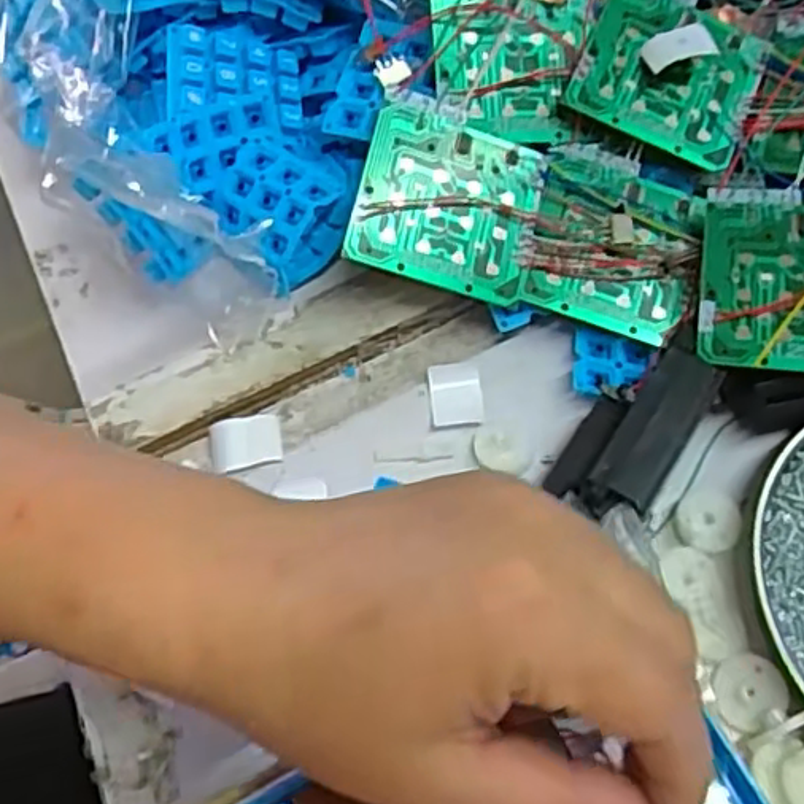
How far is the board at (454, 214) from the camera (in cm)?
35.5
